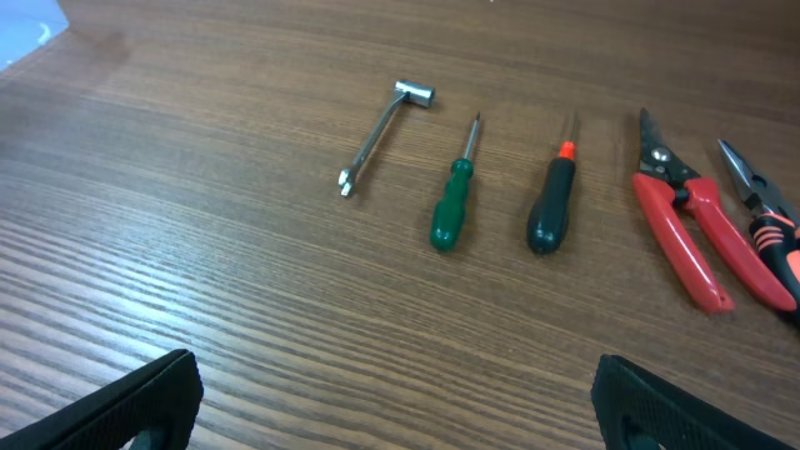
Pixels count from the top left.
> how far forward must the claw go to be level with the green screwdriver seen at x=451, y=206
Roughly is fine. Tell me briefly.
Estimated 155 millimeters.
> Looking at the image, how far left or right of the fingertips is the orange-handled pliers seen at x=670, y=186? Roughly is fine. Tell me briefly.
176 millimeters to the right or so.
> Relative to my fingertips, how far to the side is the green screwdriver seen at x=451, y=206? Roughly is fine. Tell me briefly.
Approximately 32 millimeters to the right.
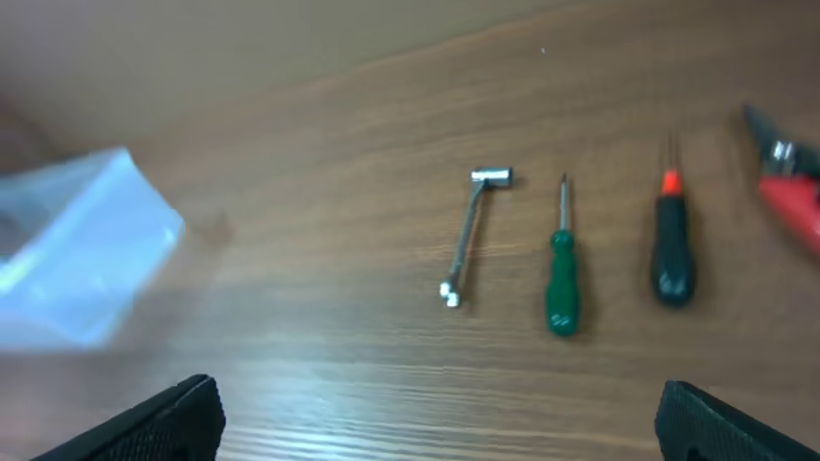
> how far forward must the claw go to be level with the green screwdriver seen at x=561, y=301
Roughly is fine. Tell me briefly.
Estimated 138 millimeters.
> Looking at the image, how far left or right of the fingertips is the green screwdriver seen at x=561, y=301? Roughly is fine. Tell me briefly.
66 millimeters to the right or so.
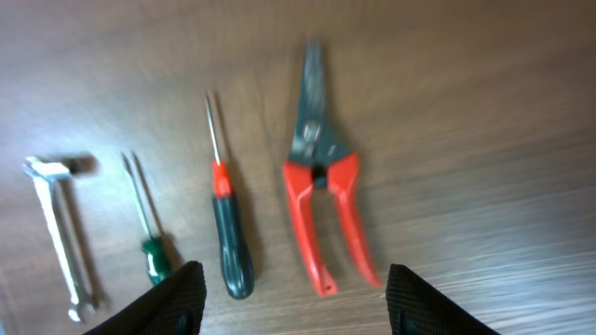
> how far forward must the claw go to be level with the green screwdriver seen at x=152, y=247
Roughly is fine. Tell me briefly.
Estimated 103 millimeters.
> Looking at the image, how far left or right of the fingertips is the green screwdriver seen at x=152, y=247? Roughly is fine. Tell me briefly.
105 millimeters to the left or so.
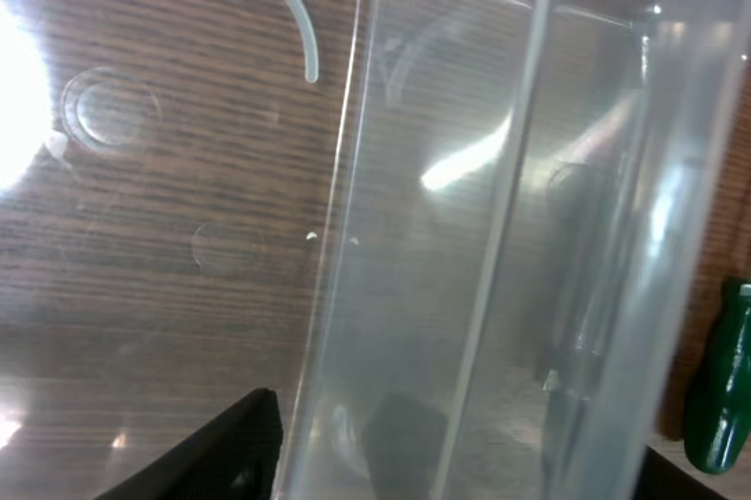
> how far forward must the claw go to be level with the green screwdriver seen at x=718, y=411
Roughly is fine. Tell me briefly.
Estimated 46 millimeters.
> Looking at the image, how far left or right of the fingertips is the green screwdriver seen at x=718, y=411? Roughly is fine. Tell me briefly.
106 millimeters to the right or so.
